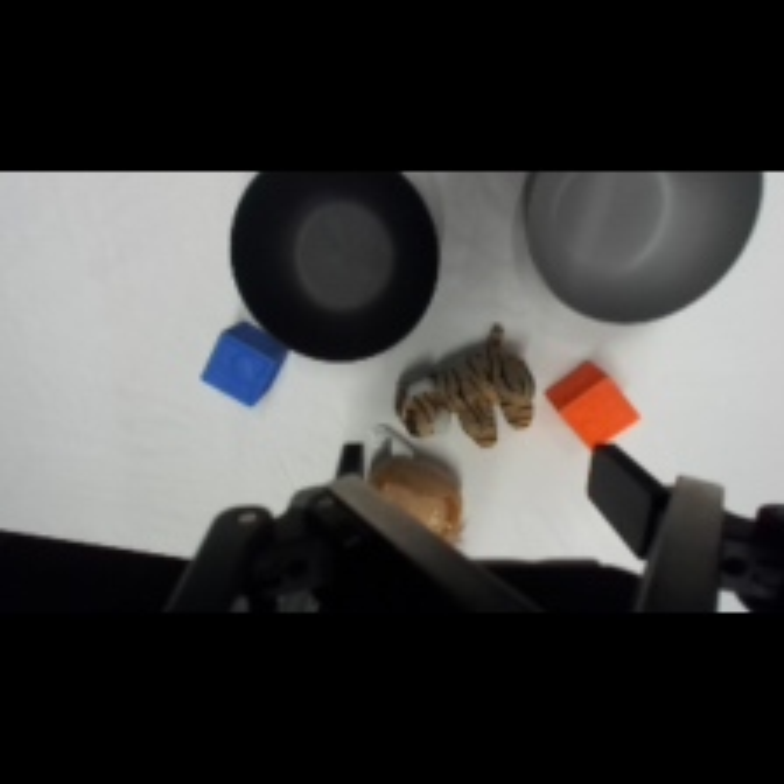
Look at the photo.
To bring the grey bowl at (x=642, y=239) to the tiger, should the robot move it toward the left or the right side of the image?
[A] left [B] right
A
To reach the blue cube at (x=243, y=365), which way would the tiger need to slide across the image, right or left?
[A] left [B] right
A
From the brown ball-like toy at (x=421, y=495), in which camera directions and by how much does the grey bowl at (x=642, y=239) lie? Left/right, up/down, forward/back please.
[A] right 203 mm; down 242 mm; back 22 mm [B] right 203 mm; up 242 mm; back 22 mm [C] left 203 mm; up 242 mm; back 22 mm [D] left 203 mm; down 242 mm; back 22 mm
B
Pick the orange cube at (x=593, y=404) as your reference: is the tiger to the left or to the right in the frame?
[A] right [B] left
B
